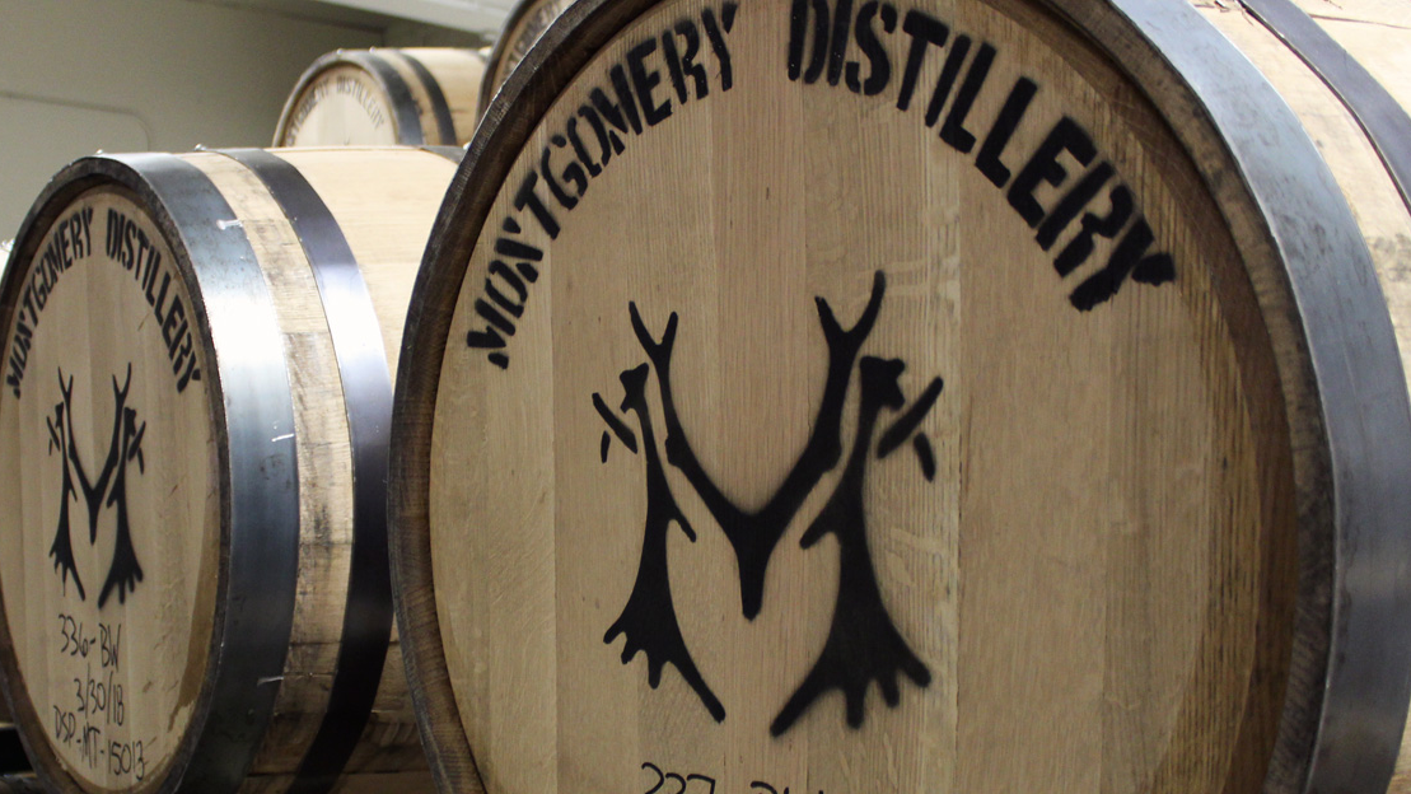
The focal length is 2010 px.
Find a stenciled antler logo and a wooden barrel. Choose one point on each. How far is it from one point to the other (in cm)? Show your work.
Stenciled antler logo: at (766, 523), depth ≈ 112.5 cm
Wooden barrel: at (208, 486), depth ≈ 154.2 cm
Gap across the image ≈ 39.4 cm
Depth gap = 154.2 − 112.5 = 41.7 cm
Total distance = √(gap across the image² + depth gap²) = √(39.4² + 41.7²) = 57.4 cm
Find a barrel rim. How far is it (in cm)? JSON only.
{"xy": [238, 508], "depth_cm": 148.8}
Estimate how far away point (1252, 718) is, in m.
0.950
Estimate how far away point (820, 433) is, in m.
1.095
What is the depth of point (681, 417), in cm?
116.4
